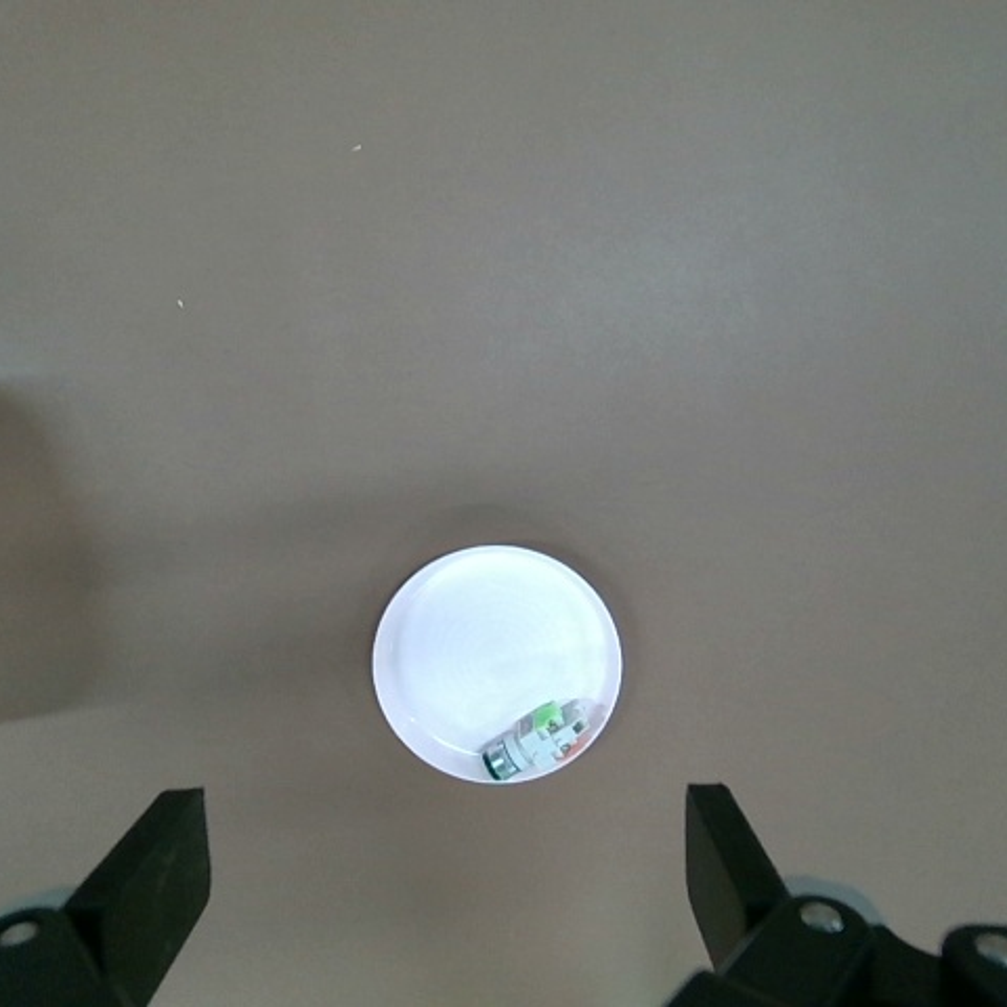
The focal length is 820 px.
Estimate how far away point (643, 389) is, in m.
0.584
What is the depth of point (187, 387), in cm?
59.1
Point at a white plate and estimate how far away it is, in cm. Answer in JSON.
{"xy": [498, 630], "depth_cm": 60.9}
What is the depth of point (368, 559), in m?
0.608
